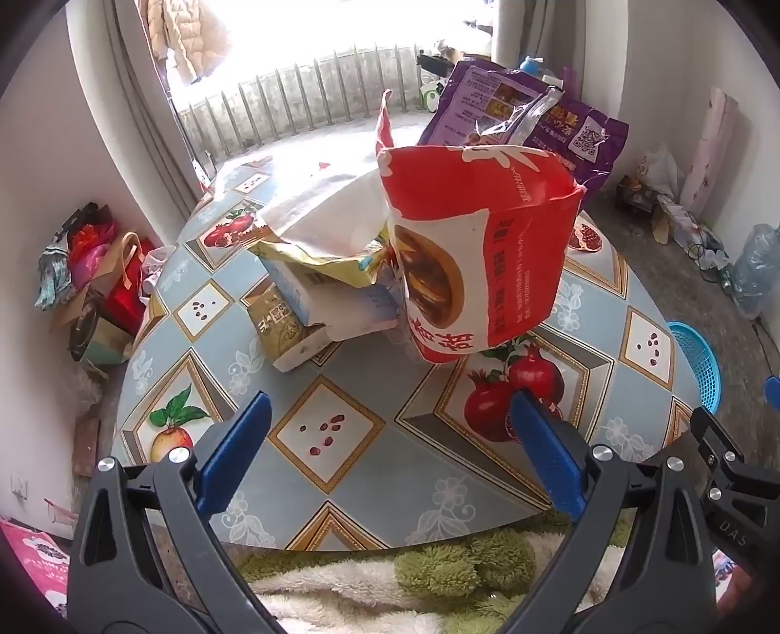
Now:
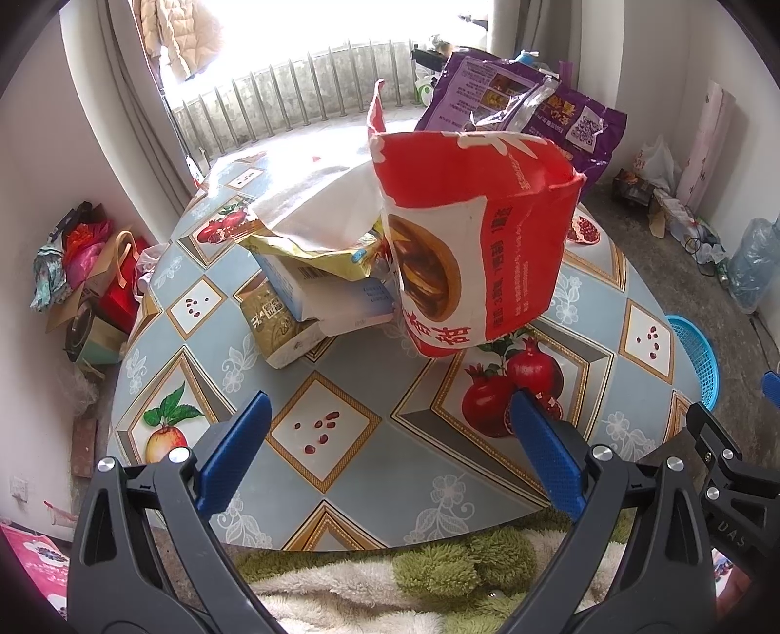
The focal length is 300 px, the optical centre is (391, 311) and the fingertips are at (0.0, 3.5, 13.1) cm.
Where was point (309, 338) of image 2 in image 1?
[316, 342]
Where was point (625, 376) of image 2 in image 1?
[625, 382]
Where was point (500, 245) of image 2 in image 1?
[502, 255]
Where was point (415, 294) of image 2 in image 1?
[420, 301]
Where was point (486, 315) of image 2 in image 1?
[488, 322]
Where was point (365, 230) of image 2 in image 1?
[371, 237]
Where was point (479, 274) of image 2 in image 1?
[481, 283]
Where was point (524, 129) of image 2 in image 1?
[527, 140]
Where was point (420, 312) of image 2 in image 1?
[424, 319]
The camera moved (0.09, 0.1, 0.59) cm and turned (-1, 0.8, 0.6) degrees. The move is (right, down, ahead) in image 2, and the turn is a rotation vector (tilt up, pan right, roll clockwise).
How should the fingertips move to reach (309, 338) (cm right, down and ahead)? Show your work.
Match in image 1: (316, 342)
Lens distortion: small
Without the rotation = (316, 342) rotated by (1, -0.8, -0.6) degrees = (312, 338)
Shift in x = 312 − 309 = 3 px, too small to triangulate
Depth ≈ 23.7 cm
Right of the camera ≈ -6.7 cm
Down from the camera ≈ 2.2 cm
Offset = (right, down, depth) − fingertips = (-6.7, 2.2, 23.7) − (0.0, 3.5, 13.1) = (-6.7, -1.3, 10.6) cm
Between the fingers? no
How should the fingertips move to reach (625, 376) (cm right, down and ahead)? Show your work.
Match in image 1: (625, 382)
Lens distortion: too large to triangulate
Depth ≈ 20.4 cm
Right of the camera ≈ 20.9 cm
Down from the camera ≈ 5.8 cm
Offset = (right, down, depth) − fingertips = (20.9, 5.8, 20.4) − (0.0, 3.5, 13.1) = (20.9, 2.3, 7.3) cm
Between the fingers? no
